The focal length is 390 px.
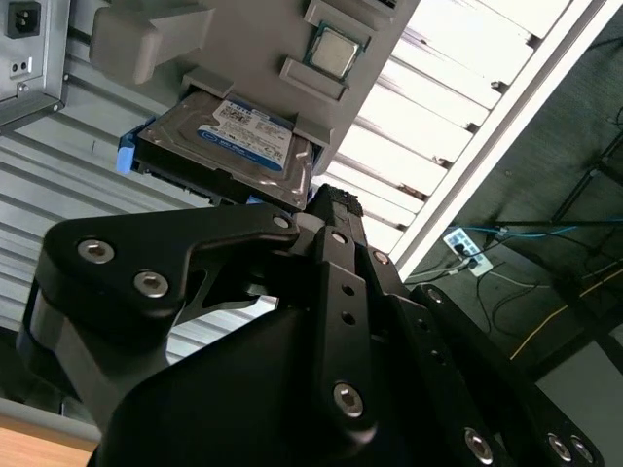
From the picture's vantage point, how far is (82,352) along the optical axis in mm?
67

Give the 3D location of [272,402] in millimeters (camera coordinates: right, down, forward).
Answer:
(-6, 29, 64)

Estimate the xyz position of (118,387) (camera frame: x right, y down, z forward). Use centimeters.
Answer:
(-3.1, 2.5, 6.2)

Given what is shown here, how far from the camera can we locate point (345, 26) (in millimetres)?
295

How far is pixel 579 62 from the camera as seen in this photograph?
1.027 m

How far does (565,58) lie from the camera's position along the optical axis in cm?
31.3

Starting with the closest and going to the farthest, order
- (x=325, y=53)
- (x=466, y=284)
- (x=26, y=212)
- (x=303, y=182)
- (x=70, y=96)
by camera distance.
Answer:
(x=303, y=182), (x=325, y=53), (x=70, y=96), (x=26, y=212), (x=466, y=284)

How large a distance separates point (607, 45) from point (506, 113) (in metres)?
0.980

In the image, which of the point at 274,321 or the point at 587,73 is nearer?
the point at 274,321

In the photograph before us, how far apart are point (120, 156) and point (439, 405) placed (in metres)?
0.194

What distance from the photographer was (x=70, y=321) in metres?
0.069

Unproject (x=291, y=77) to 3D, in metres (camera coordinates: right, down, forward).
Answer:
(-0.015, -0.127, 0.316)

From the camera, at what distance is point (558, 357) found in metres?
1.589

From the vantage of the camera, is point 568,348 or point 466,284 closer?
point 466,284

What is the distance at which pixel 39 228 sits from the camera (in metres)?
0.428

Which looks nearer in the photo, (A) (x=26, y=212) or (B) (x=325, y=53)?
(B) (x=325, y=53)

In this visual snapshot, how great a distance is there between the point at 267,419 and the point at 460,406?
3.7 cm

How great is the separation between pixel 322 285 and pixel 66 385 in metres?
0.058

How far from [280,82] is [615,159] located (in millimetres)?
1241

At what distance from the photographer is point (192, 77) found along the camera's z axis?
0.297 meters

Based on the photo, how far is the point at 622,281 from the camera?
1.349 meters

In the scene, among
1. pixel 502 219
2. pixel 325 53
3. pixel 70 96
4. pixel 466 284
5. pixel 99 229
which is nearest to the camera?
pixel 99 229

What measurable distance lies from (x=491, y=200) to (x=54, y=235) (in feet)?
4.406
